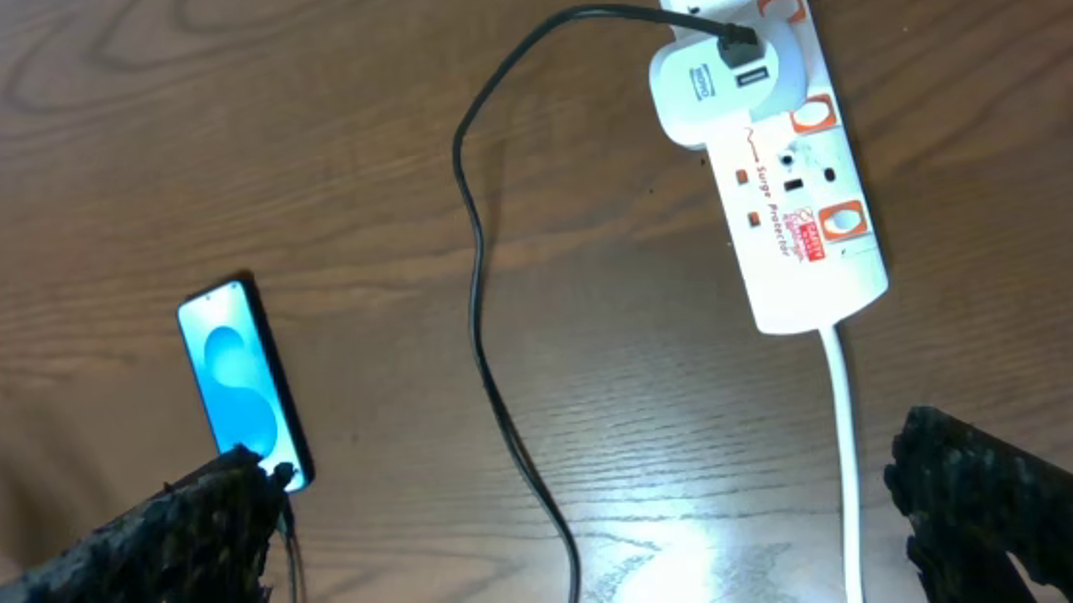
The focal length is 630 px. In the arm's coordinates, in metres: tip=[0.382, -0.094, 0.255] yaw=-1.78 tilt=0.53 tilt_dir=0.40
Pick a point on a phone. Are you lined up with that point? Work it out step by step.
Phone: at (222, 320)
Spot straight below the gripper: (712, 316)
Offset right in the image ~ -0.349 m
Offset up in the image ~ -0.015 m
Image right, in the arm's axes = (cos(yaw), sin(yaw)) = (cos(-1.78), sin(-1.78)) = (-0.208, -0.978)
Image up, in the arm's axes = (-sin(yaw), cos(yaw)) = (0.978, -0.208)
Move = offset right * image right + offset up * image up = -0.349 * (-0.208, -0.978) + (-0.015) * (0.978, -0.208) = (0.058, 0.344) m
Target = tip + move = (0.382, -0.094) + (0.058, 0.344) = (0.440, 0.250) m
Distance to move = sqrt(0.058**2 + 0.344**2) = 0.349 m
Lined up (within 0.02 m)? 0.349 >= 0.02, so no
